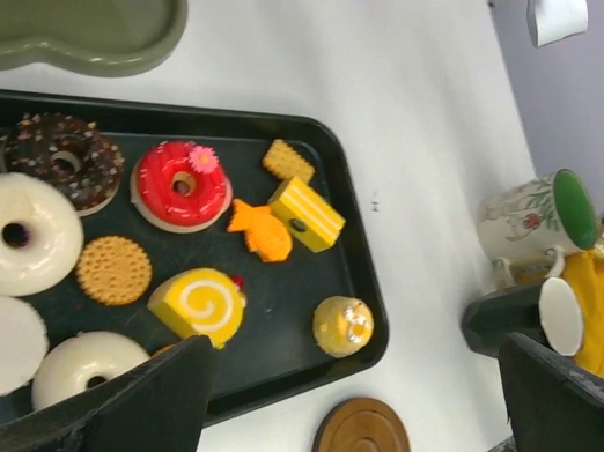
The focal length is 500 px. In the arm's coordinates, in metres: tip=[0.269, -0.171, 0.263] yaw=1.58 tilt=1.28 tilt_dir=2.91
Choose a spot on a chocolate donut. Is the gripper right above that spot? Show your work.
Chocolate donut: pixel (56, 149)
Going straight down, the gripper lands at: (124, 396)
Offset right in the image ≈ -0.070 m
Offset up in the image ≈ 0.152 m
Image right, in the arm's axes = (cos(yaw), sin(yaw)) = (cos(1.58), sin(1.58)) = (-0.009, 1.000)
Image up, in the arm's axes = (-sin(yaw), cos(yaw)) = (-1.000, -0.009)
Move = offset right * image right + offset up * image up = -0.070 * (-0.009, 1.000) + 0.152 * (-1.000, -0.009) = (-0.151, -0.071) m
Goal = tip + move = (0.269, -0.171) + (-0.151, -0.071) = (0.118, -0.242) m
Length of the move = sqrt((-0.151)^2 + (-0.071)^2) = 0.167 m
Lined up (within 0.02 m)? 0.167 >= 0.02, so no
